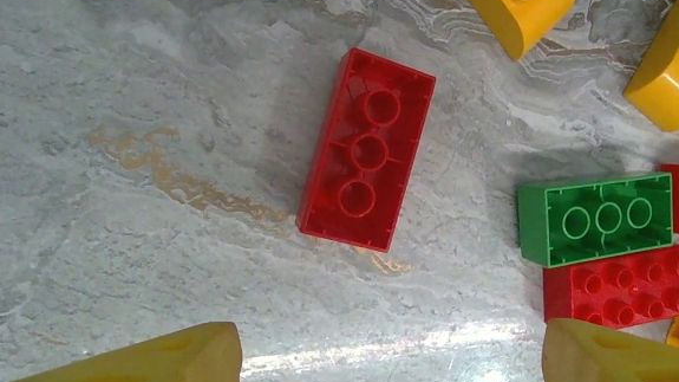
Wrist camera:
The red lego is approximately 3.3 cm in width.
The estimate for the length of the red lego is 6.3 cm.
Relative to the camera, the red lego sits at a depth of 16.2 cm.
